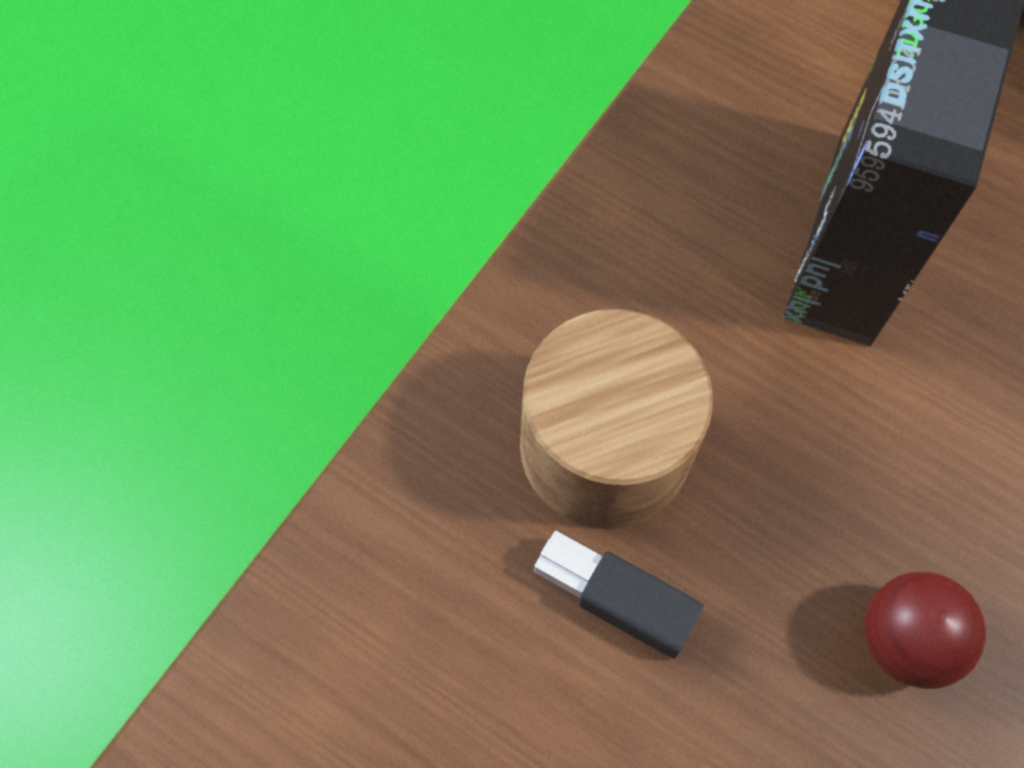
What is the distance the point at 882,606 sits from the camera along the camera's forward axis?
0.32 meters

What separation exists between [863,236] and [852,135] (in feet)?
0.14

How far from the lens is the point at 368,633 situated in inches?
13.43

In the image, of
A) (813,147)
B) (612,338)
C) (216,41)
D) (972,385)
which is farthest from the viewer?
(216,41)

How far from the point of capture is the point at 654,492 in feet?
1.08

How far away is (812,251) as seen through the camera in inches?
13.87

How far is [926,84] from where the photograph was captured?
304 mm

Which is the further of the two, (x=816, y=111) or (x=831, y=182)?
(x=816, y=111)

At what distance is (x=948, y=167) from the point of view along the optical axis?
29.5cm

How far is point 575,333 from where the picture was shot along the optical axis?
332 mm

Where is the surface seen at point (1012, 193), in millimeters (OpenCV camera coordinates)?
(161, -61, 399)

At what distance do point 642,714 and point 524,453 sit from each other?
0.08 metres

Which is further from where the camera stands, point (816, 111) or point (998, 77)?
point (816, 111)

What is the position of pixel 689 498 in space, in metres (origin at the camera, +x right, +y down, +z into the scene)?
(0.051, 0.033, 0.358)

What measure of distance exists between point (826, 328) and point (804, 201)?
4.7 cm

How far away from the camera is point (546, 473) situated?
333mm

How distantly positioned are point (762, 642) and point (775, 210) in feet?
0.45
